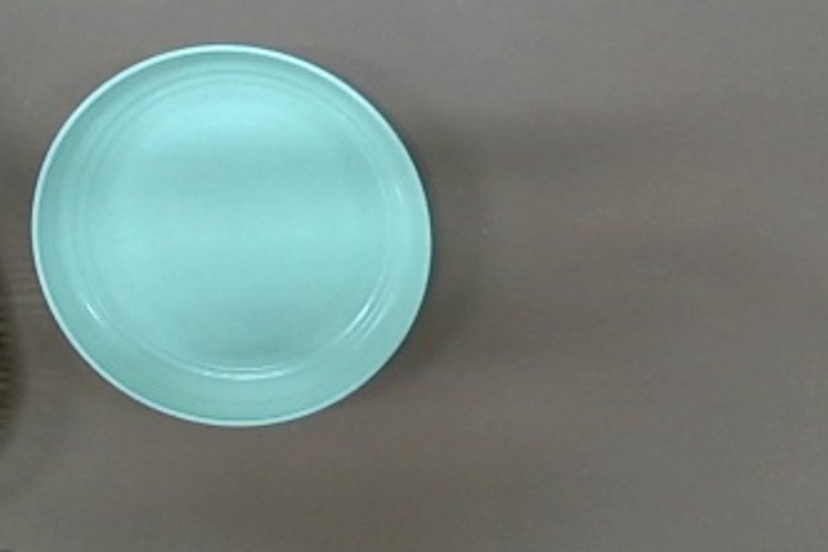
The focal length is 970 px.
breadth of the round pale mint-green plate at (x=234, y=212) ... 19.7 centimeters
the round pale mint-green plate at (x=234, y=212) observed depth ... 49.6 centimeters
